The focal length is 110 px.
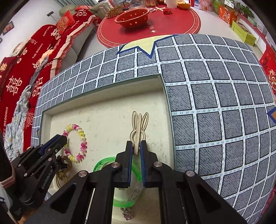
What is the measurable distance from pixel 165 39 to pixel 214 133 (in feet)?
0.608

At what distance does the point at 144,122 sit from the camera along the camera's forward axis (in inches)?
5.35

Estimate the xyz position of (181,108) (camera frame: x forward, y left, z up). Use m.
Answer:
(0.126, -0.060, 0.012)

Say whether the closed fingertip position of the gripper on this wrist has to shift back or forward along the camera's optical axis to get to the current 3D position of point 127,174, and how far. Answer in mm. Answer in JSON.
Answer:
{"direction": "back", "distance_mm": 57}

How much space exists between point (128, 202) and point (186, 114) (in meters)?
0.135

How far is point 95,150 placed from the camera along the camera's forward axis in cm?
14.9

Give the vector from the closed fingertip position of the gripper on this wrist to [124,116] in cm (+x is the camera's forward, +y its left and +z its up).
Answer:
(1.8, 1.5, 3.8)

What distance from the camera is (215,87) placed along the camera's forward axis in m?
0.114

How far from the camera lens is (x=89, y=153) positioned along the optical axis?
0.152 m

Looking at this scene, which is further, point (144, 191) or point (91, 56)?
point (91, 56)

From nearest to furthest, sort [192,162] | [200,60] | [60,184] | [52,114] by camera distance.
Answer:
1. [192,162]
2. [200,60]
3. [60,184]
4. [52,114]

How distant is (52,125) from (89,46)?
166.4 centimetres

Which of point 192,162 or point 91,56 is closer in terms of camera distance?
point 192,162

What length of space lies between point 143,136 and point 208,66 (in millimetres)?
147

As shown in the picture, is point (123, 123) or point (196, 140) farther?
point (123, 123)

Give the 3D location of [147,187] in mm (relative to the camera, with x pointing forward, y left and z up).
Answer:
(66, -9, -52)

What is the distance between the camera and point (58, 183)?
16.3 cm

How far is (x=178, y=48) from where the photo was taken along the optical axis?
0.484 ft

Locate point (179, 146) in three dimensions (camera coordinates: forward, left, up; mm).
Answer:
(116, -53, -35)

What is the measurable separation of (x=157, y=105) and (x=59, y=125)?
0.217 metres

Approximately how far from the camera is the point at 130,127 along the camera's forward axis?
141 millimetres

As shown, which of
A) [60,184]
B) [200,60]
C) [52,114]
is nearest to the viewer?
[200,60]

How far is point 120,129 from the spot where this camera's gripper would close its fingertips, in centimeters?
3.3

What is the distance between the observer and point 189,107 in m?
0.123

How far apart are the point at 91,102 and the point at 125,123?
0.074m

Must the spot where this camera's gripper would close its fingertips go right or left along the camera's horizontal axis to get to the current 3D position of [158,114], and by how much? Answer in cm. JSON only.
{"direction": "right", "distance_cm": 2.8}

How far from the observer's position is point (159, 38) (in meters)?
0.166
